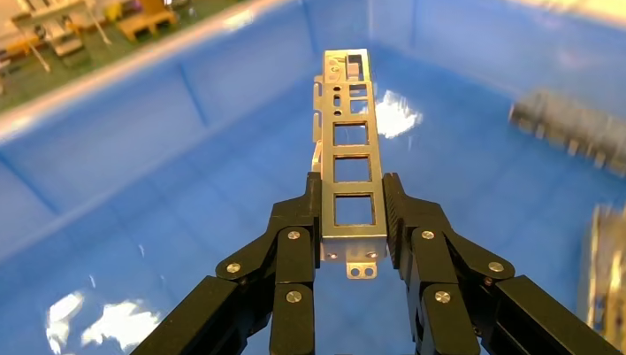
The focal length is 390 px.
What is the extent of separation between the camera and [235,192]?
271 mm

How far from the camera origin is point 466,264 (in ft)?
0.351

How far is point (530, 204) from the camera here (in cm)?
23.4

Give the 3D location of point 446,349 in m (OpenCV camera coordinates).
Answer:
(0.028, 0.036, 0.078)

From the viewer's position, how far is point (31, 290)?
0.237m

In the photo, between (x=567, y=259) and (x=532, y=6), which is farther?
(x=532, y=6)

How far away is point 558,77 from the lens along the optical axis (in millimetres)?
272

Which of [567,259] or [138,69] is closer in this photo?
[567,259]

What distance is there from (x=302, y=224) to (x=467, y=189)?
159mm

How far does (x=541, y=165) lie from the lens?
25.3 cm

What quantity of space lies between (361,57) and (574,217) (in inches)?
6.28

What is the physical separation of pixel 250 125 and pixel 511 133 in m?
0.202

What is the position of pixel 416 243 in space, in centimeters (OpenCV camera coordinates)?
(3.1, 2.0, 11.4)

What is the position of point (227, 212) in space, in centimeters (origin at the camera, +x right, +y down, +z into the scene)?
(-5.7, 2.3, 26.0)

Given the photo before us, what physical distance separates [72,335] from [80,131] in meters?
0.123

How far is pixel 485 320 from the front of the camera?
4.06 inches

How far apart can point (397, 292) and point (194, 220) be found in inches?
5.48

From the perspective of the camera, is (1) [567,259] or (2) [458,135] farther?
(2) [458,135]

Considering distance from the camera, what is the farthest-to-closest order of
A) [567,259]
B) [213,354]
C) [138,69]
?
[138,69] → [567,259] → [213,354]

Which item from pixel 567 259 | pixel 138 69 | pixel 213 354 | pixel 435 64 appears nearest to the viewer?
pixel 213 354

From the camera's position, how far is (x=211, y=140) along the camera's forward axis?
1.023 ft

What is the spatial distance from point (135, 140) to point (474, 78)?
0.274 meters

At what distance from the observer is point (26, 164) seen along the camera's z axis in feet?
0.785
